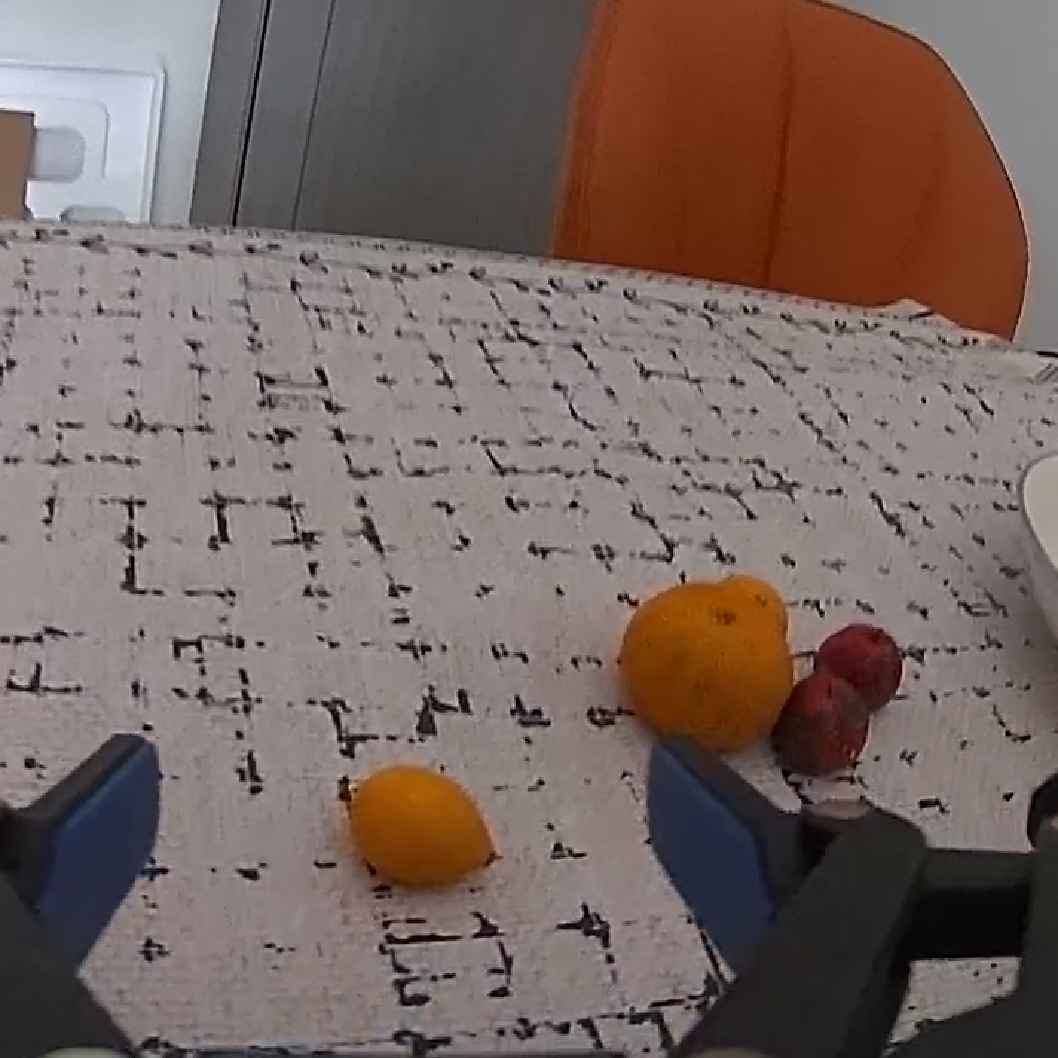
### How wide should I open the fingers to get around the small yellow-orange fruit? Answer in a sentence.
The true width of the small yellow-orange fruit is 26mm.

### How far does the small yellow-orange fruit lie from the point of view of this shot? Answer in a sentence.
From where the picture was taken, the small yellow-orange fruit is about 207mm away.

